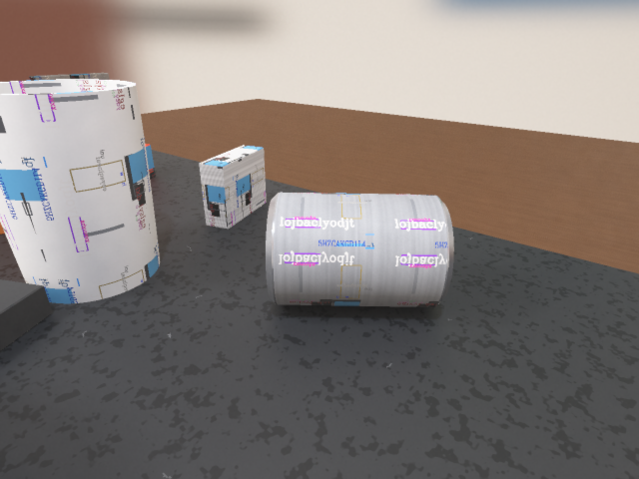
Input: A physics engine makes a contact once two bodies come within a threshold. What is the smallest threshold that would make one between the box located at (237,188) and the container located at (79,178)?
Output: approximately 59 millimeters
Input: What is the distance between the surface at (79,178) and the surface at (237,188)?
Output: approximately 161 millimeters
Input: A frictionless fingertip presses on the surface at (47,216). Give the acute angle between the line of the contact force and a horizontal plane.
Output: approximately 2°
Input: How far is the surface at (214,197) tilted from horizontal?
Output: approximately 90°
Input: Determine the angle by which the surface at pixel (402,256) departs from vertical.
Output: approximately 22°
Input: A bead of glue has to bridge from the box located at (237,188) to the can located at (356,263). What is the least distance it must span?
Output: approximately 94 millimeters
